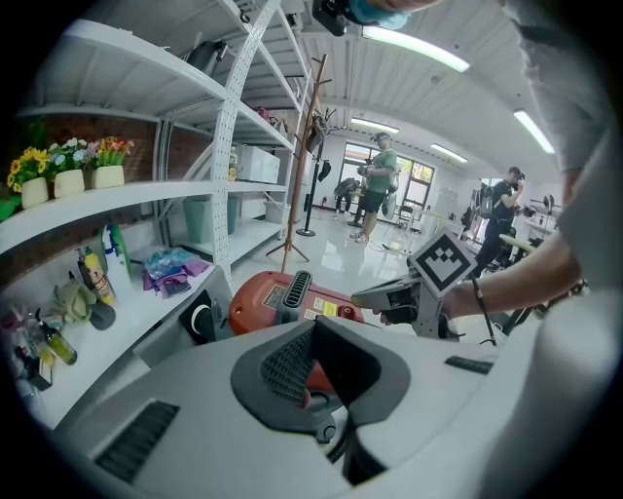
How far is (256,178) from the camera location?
3.288 ft

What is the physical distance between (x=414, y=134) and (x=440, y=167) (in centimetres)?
193.5

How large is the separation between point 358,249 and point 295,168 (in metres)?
1.596

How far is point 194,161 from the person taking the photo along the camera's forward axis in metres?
0.913

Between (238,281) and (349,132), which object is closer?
(238,281)

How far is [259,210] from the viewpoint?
2.210 metres

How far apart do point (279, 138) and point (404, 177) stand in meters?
4.993

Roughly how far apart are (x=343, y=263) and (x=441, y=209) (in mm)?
5395

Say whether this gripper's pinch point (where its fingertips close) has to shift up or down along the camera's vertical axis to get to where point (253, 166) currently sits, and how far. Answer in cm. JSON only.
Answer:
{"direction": "up", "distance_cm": 64.0}

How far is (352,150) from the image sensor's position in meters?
4.199

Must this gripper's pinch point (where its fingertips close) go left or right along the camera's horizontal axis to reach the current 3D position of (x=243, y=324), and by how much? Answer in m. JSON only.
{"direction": "left", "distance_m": 0.115}

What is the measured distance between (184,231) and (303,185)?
1.866m

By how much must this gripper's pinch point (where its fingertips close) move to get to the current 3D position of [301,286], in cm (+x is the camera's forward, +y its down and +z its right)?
(14.6, 1.3, -3.0)

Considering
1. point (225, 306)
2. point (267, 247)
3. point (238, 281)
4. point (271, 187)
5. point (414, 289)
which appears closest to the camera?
point (414, 289)

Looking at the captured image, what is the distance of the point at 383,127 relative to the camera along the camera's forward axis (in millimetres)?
2745

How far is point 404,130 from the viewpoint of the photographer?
2917 mm

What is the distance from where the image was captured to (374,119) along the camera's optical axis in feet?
9.316

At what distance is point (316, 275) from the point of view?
1.152 meters

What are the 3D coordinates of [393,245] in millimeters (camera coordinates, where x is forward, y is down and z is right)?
(2479, -66, 1462)

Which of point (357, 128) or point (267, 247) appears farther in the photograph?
point (357, 128)

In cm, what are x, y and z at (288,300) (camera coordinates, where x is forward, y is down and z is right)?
(21.5, 8.0, -3.9)

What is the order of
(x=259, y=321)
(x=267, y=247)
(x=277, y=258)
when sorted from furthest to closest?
(x=267, y=247) → (x=277, y=258) → (x=259, y=321)

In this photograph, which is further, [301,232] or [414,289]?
[301,232]

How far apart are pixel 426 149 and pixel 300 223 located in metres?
5.001

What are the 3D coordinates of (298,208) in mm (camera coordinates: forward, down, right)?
(2404, -686, -259)

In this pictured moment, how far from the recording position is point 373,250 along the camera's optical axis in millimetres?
1968

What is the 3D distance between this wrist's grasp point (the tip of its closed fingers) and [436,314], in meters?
0.158
